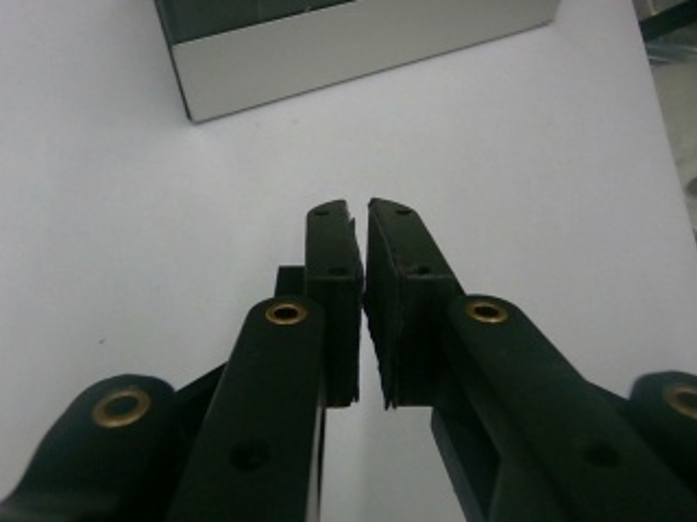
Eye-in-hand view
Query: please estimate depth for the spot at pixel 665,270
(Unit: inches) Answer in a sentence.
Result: In this image, the depth of the spot at pixel 665,270 is roughly 6 inches.
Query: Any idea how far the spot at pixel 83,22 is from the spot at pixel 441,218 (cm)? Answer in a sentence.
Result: Measured in 3D, the distance from the spot at pixel 83,22 to the spot at pixel 441,218 is 16 centimeters.
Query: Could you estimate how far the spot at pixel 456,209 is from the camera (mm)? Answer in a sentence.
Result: The camera is separated from the spot at pixel 456,209 by 163 millimeters.
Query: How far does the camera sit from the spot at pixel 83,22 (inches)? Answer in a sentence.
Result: The spot at pixel 83,22 is at a depth of 7 inches.
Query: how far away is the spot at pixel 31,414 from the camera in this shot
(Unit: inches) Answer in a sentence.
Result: The spot at pixel 31,414 appears at a camera distance of 5 inches.
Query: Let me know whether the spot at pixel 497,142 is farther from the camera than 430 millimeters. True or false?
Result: False.
